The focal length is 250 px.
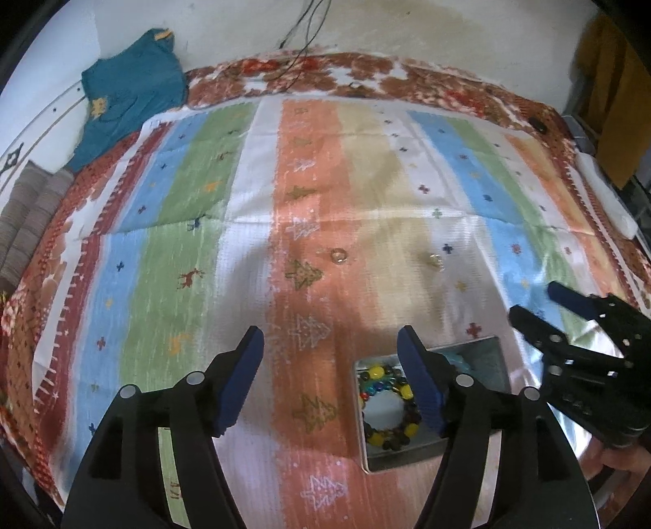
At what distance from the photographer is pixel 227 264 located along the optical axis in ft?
0.905

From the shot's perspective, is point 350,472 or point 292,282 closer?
point 350,472

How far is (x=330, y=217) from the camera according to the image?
324mm

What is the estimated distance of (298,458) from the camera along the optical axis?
17.5 cm

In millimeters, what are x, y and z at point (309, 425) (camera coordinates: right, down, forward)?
(-18, 143, 195)

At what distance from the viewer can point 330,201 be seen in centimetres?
33.9

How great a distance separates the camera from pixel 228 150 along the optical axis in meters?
0.390

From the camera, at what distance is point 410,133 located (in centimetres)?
46.1

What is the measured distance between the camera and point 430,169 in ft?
1.297

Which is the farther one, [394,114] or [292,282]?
[394,114]

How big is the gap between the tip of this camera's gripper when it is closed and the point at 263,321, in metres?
0.134

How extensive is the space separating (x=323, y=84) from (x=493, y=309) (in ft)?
2.268

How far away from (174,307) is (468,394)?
11.22 inches

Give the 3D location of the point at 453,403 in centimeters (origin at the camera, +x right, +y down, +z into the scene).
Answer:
(4.0, 4.4, 6.6)

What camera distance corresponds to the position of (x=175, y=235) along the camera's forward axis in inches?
11.48

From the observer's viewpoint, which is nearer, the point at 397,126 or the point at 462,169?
the point at 462,169

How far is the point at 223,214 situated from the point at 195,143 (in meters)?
0.243

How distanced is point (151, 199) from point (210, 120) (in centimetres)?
26.5

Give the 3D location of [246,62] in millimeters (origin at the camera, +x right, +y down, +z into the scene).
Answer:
(-287, -713, 609)

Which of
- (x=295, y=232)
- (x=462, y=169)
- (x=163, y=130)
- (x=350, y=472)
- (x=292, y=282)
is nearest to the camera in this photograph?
(x=350, y=472)

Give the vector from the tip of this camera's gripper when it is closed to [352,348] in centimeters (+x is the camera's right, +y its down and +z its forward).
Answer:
(2.4, 4.6, 11.1)

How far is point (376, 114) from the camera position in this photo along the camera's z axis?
0.495 m

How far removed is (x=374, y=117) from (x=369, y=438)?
584mm

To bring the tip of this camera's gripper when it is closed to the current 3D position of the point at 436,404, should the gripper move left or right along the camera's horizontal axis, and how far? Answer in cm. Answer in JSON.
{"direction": "right", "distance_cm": 3.5}

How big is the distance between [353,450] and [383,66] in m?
0.956

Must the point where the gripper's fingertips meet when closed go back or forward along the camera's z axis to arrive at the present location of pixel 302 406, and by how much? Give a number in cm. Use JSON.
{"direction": "forward", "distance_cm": 7.3}

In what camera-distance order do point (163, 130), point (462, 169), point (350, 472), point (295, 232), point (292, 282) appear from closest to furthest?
point (350, 472) → point (292, 282) → point (295, 232) → point (462, 169) → point (163, 130)
